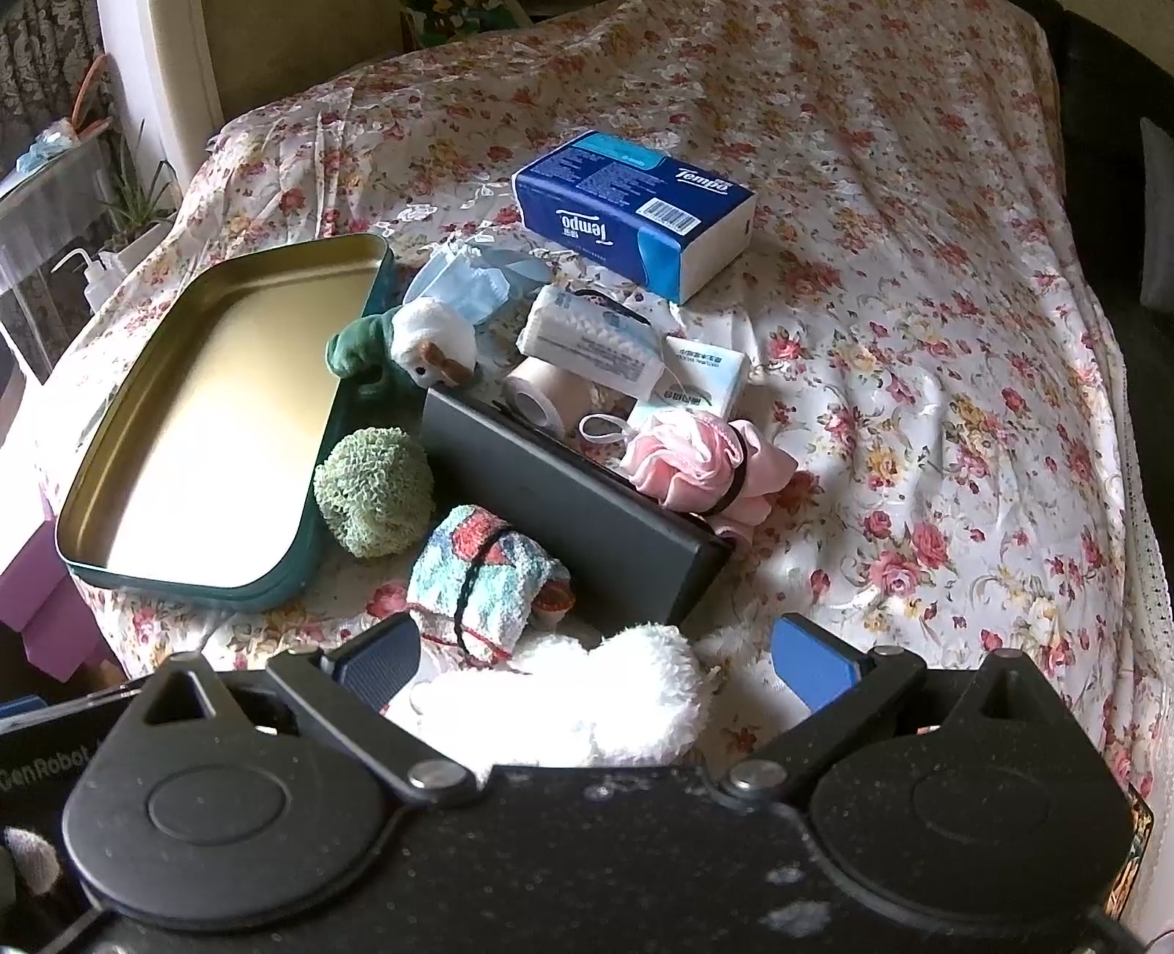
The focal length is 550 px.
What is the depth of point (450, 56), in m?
0.530
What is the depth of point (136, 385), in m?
0.298
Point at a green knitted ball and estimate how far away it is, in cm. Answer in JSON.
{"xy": [373, 488], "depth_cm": 23.5}
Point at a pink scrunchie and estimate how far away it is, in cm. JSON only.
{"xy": [682, 459], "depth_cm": 22.8}
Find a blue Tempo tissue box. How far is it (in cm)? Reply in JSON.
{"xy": [666, 223], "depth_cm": 32.0}
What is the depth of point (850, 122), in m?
0.552
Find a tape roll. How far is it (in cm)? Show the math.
Pixel: (548, 395)
Edges: (515, 369), (581, 418)
Apparent span = √((581 − 515)² + (418 − 369)²) = 82 px
True span ≈ 4.6 cm
Depth = focal length × true span ÷ apparent span = 550 × 4.6 ÷ 82 = 30.9 cm
